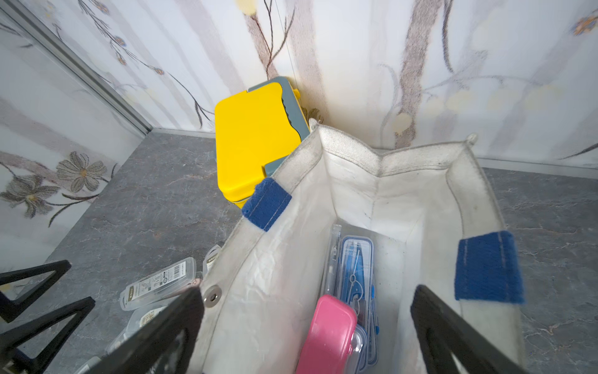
left or right of the gripper, the pink case at (330, 333)?
(a) left
(b) right
=> b
By how much should the gripper move forward to bring its tips level with the pink case at (330, 333)?
(a) 8.6 centimetres
(b) 2.1 centimetres
(c) 4.2 centimetres
(d) 1.0 centimetres
=> a
Operator here: in the gripper camera, should I jog up or down to aim at the pink case at (330, 333)?
(a) down
(b) up
=> a
